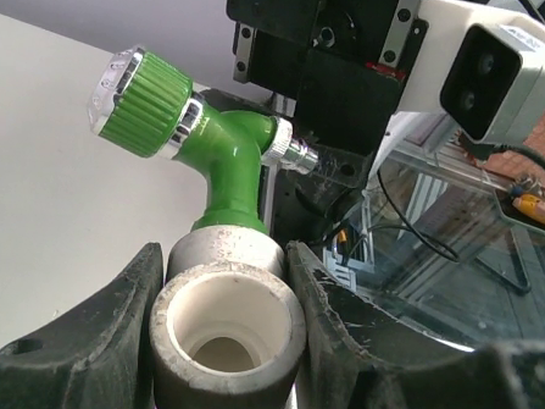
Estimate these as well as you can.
What's the distance to point 248,143 from the camera position?
a. 40 mm
b. 186 mm
c. 86 mm
d. 19 mm
b
depth from camera for point 259,324
a. 198 mm
b. 117 mm
b
Point 42,351 — depth?
a. 24 mm
b. 40 mm
c. 14 mm
d. 68 mm
d
Does the camera see point 294,48 at a greater distance than point 534,335?
a. Yes
b. No
b
Tell me the distance from the viewpoint to point 126,343.
a. 79 mm
b. 147 mm
a
What depth does the camera see point 363,48 at?
a. 240 mm
b. 817 mm
c. 361 mm
d. 543 mm
a
Please compute the straight-line distance between point 294,48 and point 534,335.
a. 615 mm
b. 2188 mm
c. 1160 mm
a
